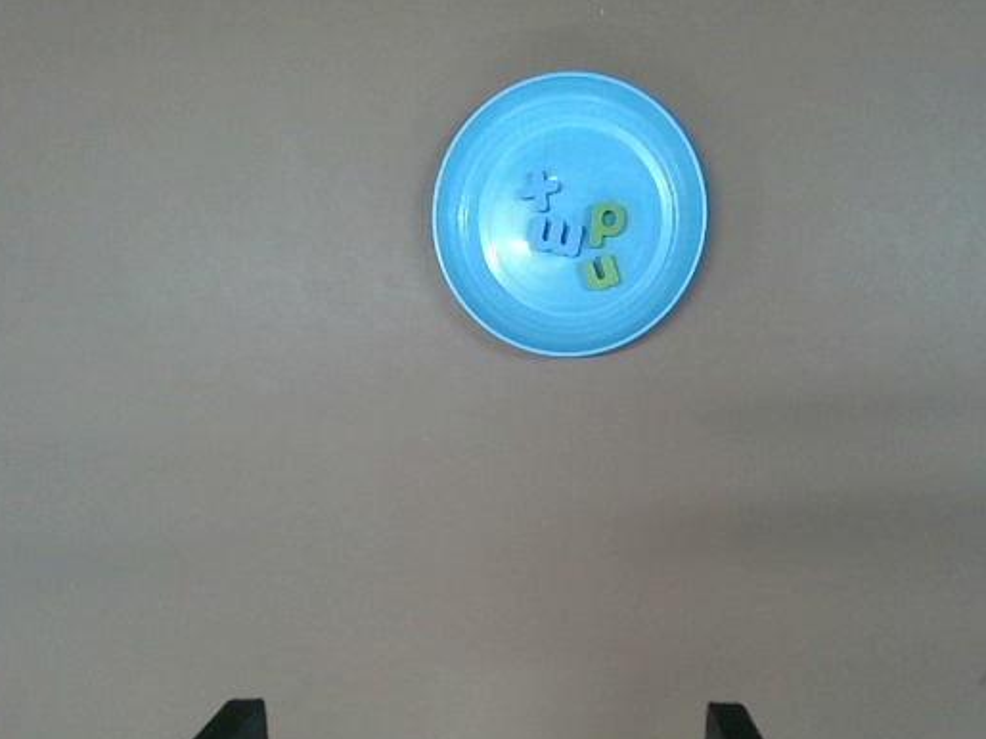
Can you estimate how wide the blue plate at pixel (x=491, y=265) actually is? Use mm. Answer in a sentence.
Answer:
The width across the blue plate at pixel (x=491, y=265) works out to 200 mm.
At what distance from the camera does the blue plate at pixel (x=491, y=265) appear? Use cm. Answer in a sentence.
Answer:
The z-distance from the camera to the blue plate at pixel (x=491, y=265) is 56.2 cm.
